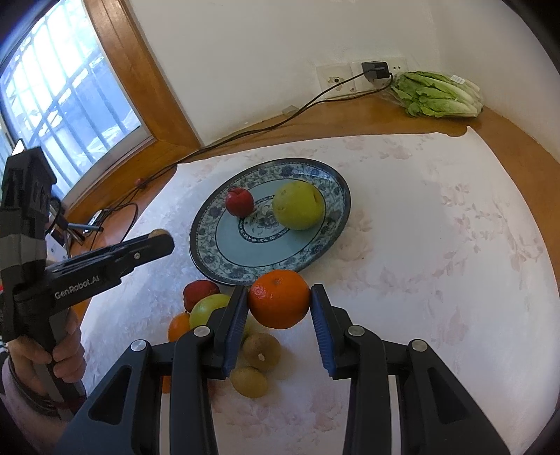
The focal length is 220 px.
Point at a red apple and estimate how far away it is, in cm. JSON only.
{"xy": [240, 202], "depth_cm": 22.5}
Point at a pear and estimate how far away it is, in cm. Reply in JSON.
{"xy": [298, 206], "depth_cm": 17.7}
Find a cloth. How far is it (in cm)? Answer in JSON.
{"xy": [437, 263], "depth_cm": 13.9}
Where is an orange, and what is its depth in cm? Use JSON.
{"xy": [279, 298], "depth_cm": 10.7}
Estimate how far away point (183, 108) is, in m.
0.416
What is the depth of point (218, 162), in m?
0.389
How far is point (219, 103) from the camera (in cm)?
43.0
